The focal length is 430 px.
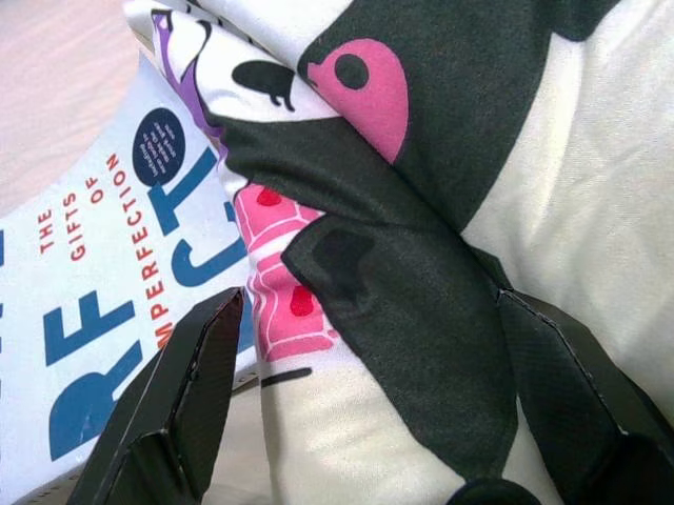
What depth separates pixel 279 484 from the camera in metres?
0.093

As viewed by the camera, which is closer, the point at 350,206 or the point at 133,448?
the point at 133,448

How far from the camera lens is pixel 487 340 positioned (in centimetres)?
9.8

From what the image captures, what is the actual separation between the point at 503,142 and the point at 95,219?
17.1 cm

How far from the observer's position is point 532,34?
0.086 metres

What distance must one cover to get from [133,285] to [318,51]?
0.110m

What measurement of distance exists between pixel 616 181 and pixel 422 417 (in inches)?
2.38

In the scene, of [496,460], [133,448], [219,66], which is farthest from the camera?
[219,66]

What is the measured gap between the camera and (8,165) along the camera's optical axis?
1.058ft

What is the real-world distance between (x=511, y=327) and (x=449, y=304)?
0.054 ft

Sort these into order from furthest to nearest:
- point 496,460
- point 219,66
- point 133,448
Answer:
point 219,66, point 496,460, point 133,448

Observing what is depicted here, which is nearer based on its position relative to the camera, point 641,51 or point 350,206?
point 641,51

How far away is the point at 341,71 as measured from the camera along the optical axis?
10.3cm

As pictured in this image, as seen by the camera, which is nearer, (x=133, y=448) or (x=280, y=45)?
(x=133, y=448)

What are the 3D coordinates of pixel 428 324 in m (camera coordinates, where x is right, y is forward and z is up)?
(0.020, 0.096, -0.018)

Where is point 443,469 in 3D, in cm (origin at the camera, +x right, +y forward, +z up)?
(2.1, 8.3, -4.4)

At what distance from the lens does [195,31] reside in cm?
13.8

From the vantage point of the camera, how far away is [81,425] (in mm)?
131

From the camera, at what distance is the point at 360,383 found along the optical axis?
9.2cm

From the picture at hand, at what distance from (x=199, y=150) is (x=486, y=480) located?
155 millimetres

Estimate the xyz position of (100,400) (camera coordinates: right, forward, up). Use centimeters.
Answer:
(-7.6, 13.5, -4.9)

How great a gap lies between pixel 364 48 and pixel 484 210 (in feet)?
0.155

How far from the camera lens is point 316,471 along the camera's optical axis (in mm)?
88
